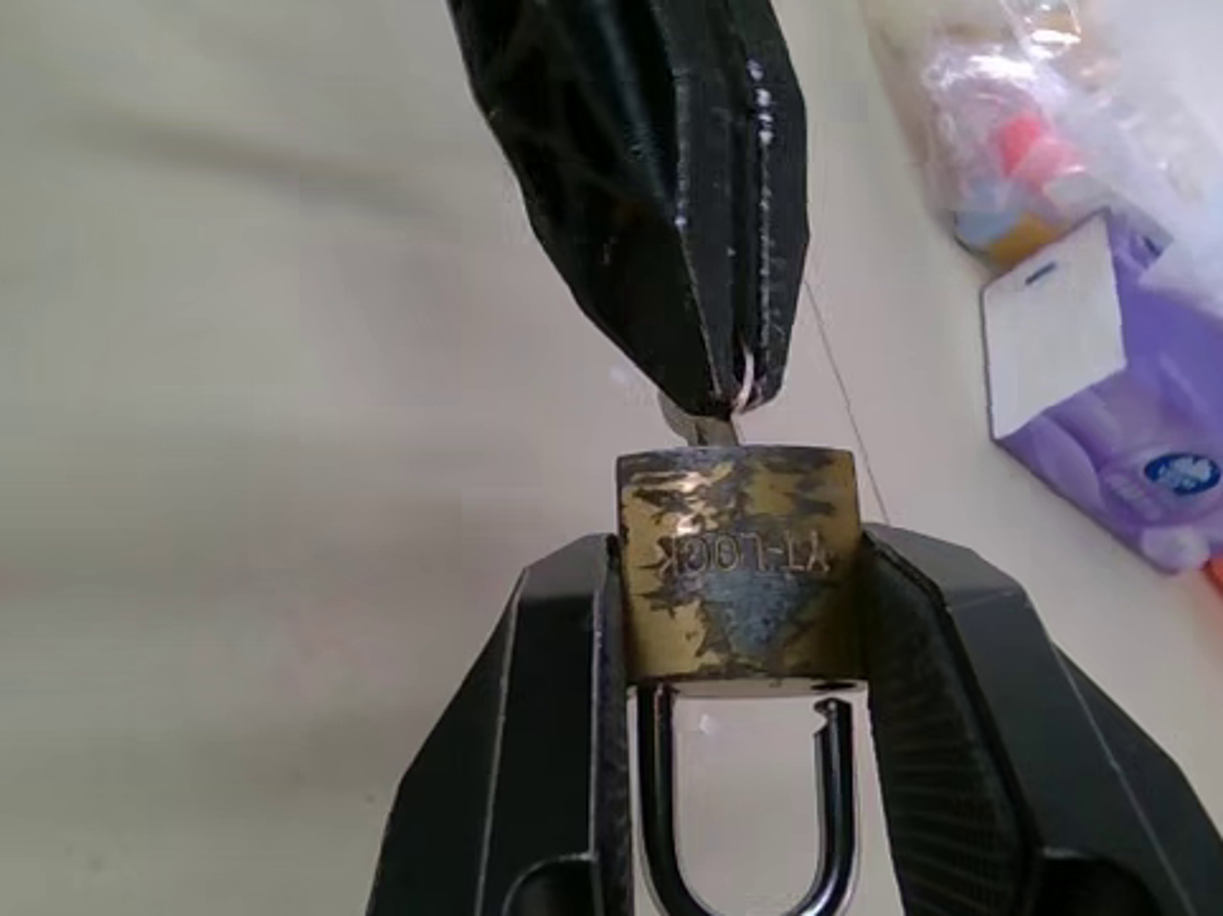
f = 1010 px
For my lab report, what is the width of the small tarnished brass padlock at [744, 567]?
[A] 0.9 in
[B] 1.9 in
A
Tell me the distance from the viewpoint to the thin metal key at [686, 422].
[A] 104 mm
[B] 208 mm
A
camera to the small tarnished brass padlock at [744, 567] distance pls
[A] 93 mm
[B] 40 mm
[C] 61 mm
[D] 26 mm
A
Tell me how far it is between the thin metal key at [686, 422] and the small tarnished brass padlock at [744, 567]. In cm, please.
1.8 cm
